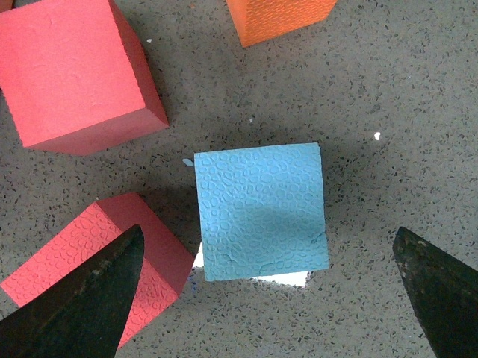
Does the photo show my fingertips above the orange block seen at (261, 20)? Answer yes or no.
No.

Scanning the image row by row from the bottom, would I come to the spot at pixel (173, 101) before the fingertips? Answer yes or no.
No.

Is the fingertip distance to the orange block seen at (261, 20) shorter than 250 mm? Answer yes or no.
Yes.

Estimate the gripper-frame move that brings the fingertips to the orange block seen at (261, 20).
3 mm to the right; 63 mm up; 110 mm forward.

